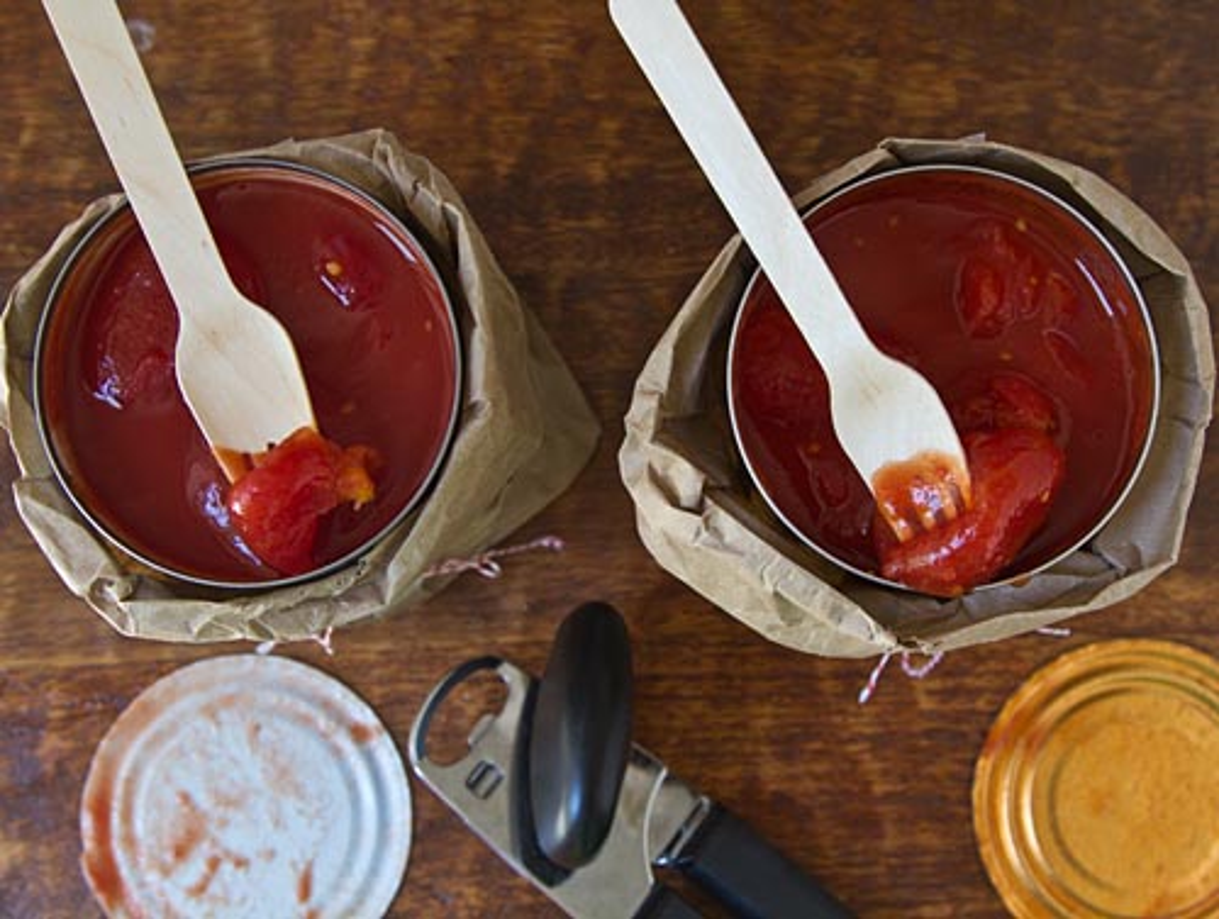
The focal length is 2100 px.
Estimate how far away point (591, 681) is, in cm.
51.4
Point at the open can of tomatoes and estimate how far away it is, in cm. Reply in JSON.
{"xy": [986, 361], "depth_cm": 49.6}
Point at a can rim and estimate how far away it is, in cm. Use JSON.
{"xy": [1115, 262], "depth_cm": 49.0}
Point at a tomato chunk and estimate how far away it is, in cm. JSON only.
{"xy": [988, 520], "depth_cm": 47.8}
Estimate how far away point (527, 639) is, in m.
0.574
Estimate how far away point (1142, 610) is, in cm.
57.1
